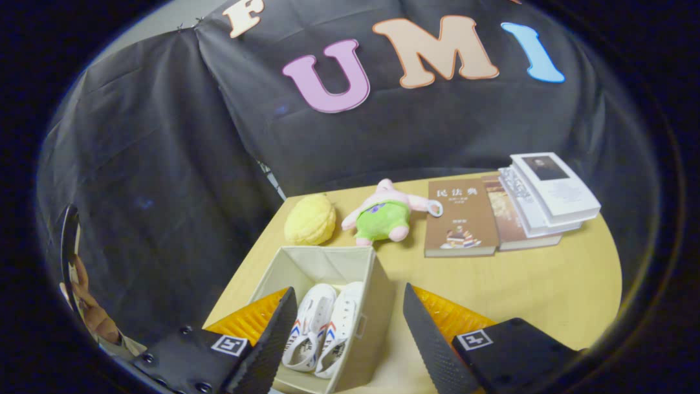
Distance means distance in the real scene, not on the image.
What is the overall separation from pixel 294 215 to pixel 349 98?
0.516m

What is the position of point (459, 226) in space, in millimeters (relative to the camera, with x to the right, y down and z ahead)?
(252, 75, 440)

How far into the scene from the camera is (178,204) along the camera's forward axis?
564mm

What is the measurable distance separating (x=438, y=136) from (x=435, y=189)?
0.877 ft

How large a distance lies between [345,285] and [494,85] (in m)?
0.822

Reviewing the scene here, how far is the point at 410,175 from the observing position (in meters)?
0.839

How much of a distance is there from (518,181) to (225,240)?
1009mm

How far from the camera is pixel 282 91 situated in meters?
0.732

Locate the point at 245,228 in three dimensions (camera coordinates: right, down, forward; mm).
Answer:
(-447, 146, 823)

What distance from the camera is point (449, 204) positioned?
513 mm

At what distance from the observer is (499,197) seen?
0.463 meters

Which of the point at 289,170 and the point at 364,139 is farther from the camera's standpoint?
the point at 289,170

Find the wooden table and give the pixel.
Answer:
(534, 286)

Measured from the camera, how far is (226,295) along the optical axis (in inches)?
21.10

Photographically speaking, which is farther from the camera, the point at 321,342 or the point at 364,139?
the point at 364,139

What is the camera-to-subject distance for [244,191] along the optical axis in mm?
855

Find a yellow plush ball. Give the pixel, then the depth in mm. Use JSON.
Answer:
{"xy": [310, 221], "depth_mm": 570}

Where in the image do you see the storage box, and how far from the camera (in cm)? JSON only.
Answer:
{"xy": [346, 279], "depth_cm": 40.1}

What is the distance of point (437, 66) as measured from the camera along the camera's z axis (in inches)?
20.90

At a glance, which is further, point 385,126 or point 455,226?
point 385,126
